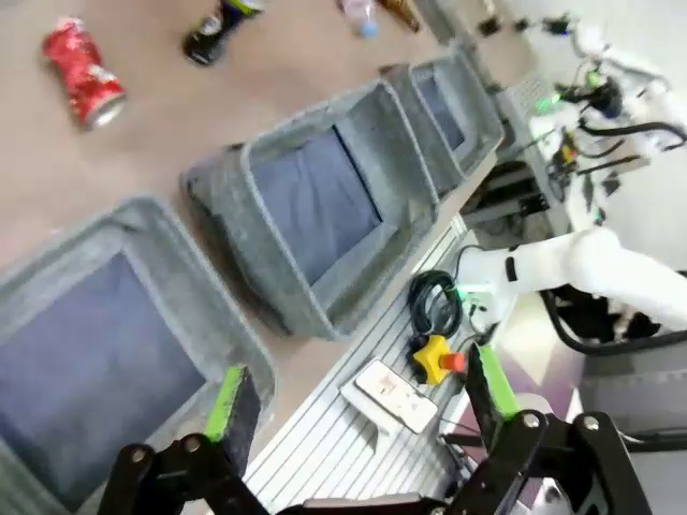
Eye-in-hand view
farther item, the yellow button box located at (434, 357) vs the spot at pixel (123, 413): The yellow button box located at (434, 357)
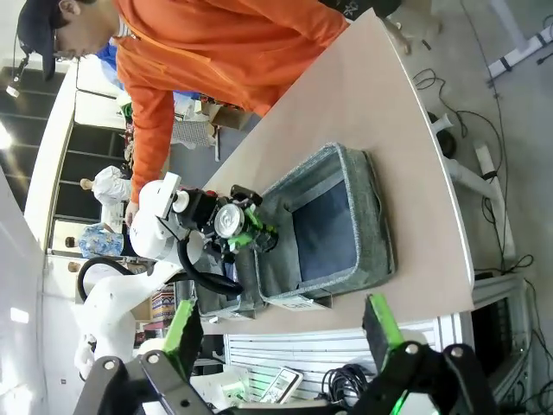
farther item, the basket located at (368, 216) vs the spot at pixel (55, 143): The spot at pixel (55, 143)
